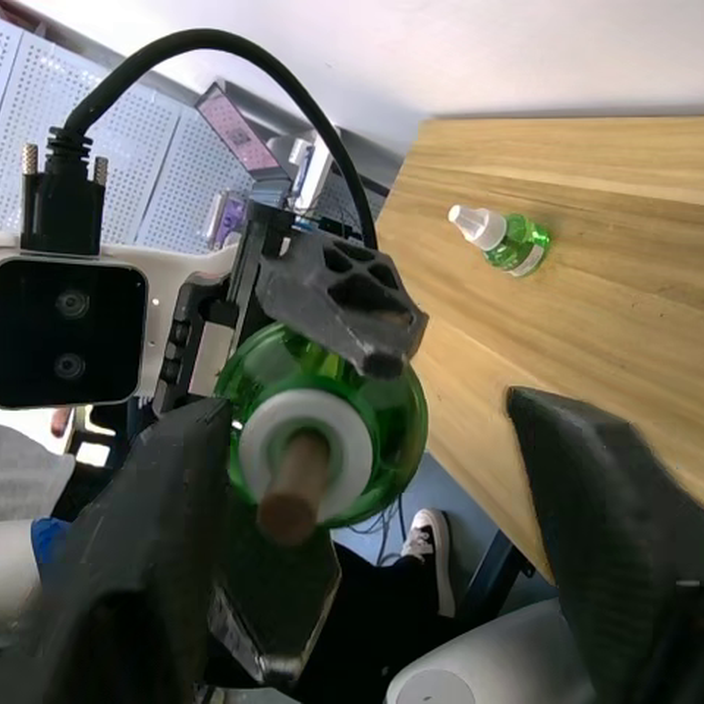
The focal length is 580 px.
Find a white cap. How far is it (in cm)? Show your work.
Pixel: (481, 226)
Endpoints: (451, 207), (502, 239)
Size in pixels = √((502 - 451)² + (239 - 207)²) = 60 px
Physical size ≈ 4.7 cm
Distance from the camera = focal length × physical size / size in pixels = 580 × 4.7 / 60 = 45.4 cm
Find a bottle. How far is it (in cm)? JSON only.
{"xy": [515, 242], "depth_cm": 45.2}
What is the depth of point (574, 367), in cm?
41.6
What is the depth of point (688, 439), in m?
0.328
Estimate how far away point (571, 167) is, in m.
0.473
